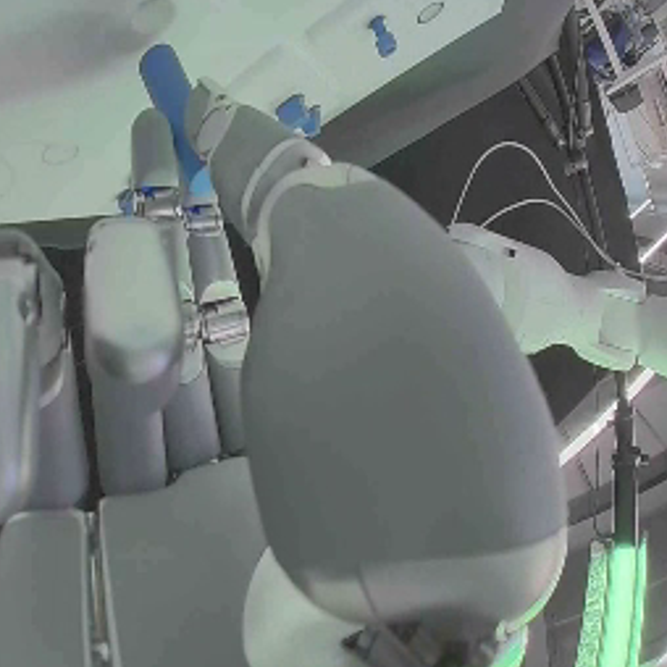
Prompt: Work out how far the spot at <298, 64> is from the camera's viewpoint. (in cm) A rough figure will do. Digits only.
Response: 20

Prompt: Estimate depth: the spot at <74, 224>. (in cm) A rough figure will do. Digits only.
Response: 25

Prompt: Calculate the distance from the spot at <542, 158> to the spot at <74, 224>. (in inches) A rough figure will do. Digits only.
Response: 32

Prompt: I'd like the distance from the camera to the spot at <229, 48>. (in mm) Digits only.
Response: 152

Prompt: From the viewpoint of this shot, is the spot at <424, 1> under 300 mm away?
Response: Yes

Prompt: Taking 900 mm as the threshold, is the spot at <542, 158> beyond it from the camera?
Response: No

